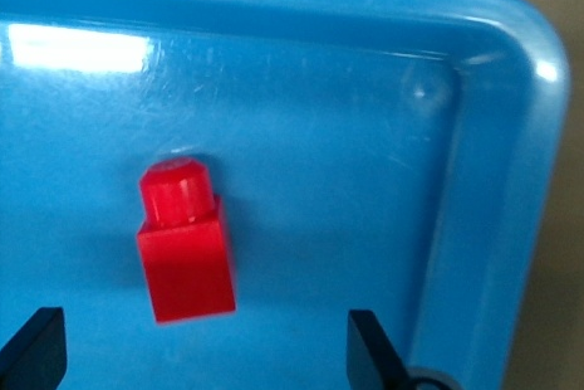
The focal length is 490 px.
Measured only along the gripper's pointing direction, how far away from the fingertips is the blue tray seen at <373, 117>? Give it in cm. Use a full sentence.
The along-axis distance from the fingertips to the blue tray seen at <373, 117> works out to 4 centimetres.
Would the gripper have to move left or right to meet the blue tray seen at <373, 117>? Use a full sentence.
To line up with the blue tray seen at <373, 117>, the gripper must shift right.
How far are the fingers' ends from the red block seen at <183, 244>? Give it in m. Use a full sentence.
The separation between the fingertips and the red block seen at <183, 244> measures 0.03 metres.
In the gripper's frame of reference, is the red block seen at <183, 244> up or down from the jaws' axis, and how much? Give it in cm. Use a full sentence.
The gripper's vertical error to the red block seen at <183, 244>, expressed in its own frame, is 3 centimetres up.
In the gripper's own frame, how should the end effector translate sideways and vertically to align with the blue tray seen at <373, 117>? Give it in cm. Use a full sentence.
To line the gripper up with the blue tray seen at <373, 117> in its own frame, it should move 7 centimetres to the right and 7 centimetres up.
